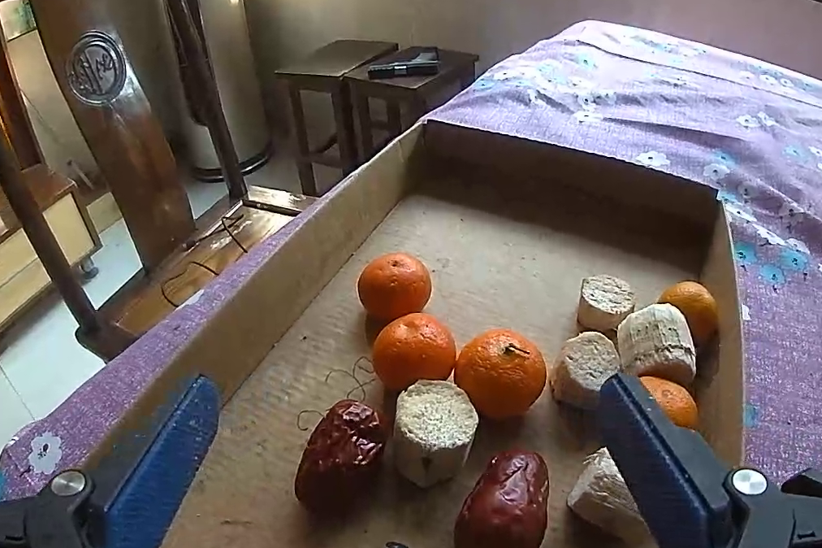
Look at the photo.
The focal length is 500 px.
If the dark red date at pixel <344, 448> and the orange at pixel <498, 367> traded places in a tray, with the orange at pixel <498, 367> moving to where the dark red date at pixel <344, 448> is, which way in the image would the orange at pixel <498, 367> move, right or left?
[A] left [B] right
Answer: A
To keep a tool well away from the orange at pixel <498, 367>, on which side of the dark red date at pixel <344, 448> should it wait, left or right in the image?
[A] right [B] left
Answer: B
